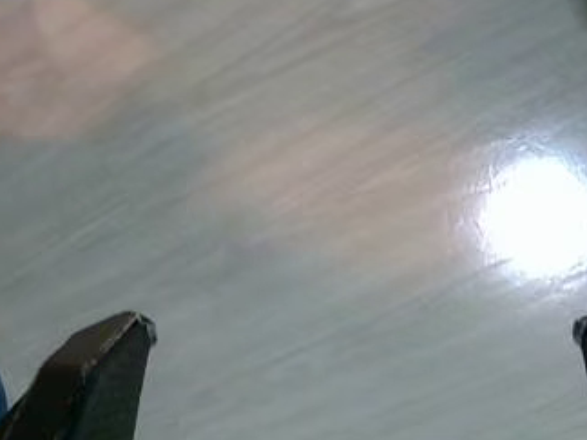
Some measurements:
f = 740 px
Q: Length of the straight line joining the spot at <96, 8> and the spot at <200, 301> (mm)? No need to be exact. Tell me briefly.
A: It's about 281 millimetres.
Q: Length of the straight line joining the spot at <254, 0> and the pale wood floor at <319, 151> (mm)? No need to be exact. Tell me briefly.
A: It's about 139 millimetres.
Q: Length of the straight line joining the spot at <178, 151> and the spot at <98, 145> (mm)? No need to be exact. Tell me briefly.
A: It's about 76 millimetres.
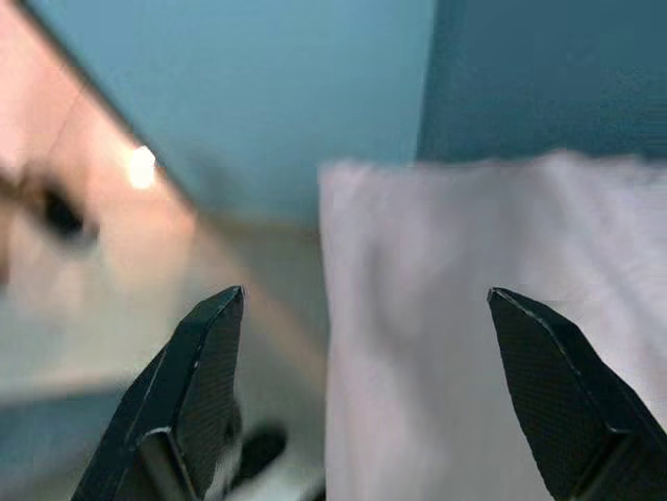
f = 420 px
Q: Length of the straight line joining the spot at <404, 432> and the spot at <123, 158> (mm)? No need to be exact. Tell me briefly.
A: It's about 982 millimetres.
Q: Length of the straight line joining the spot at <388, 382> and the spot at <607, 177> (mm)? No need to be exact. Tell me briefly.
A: It's about 172 millimetres.
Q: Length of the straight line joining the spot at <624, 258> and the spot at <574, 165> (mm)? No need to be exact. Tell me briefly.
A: It's about 74 millimetres.
